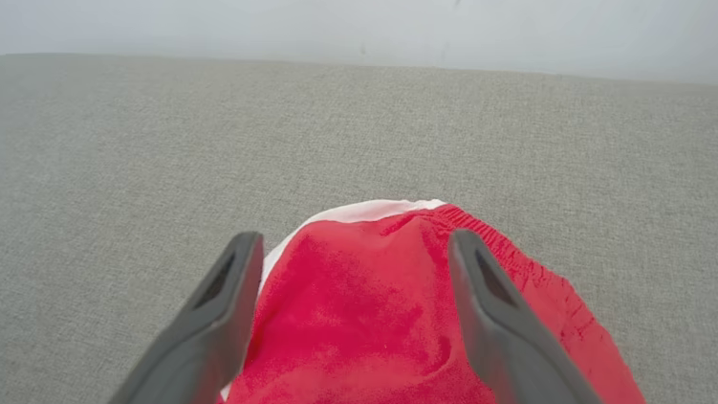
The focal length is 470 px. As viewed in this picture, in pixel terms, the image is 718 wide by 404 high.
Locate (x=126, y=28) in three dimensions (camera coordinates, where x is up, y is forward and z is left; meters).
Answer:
(0.246, 0.661, 0.329)

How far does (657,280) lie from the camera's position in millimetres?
233

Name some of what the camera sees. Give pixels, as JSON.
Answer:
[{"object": "red mound", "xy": [381, 387]}]

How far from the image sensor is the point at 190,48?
65.2 centimetres

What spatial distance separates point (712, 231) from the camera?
24.9 centimetres

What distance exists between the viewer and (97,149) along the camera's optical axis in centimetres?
36.0

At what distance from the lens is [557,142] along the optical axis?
0.312m

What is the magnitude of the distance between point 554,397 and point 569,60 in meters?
0.517

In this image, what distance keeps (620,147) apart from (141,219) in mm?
313

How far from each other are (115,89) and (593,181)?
0.411m

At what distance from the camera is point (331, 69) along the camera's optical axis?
0.435 meters

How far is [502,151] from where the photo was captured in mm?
310

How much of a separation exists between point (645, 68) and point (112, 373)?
0.545 meters

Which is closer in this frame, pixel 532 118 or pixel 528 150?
pixel 528 150

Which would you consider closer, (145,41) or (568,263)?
(568,263)

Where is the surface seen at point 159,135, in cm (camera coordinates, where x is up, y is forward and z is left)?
(5.1, 36.3, 15.4)

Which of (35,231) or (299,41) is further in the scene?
(299,41)

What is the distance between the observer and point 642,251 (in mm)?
245
